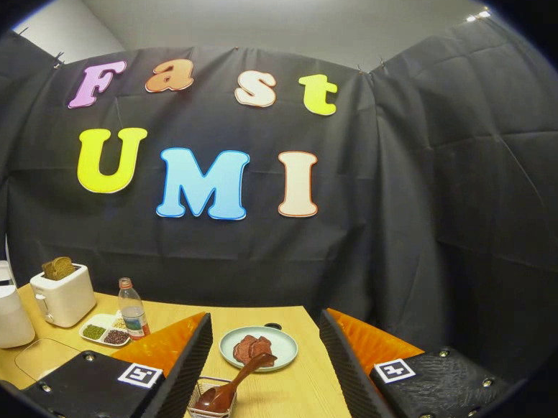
Q: The spot at 307,388 and the pale green plate located at 287,347: distance? Use meters.
A: Just about 0.157 m.
Q: What's the depth to the spot at 307,388? Use meters.
A: 0.339 m, roughly.
Q: Nearer to camera: the wooden spoon located at 232,386, or the spot at 344,179?
A: I'd say the wooden spoon located at 232,386.
Q: How far into the scene is the pale green plate located at 287,347, counting from the camera? Use meters.
A: About 0.488 m.
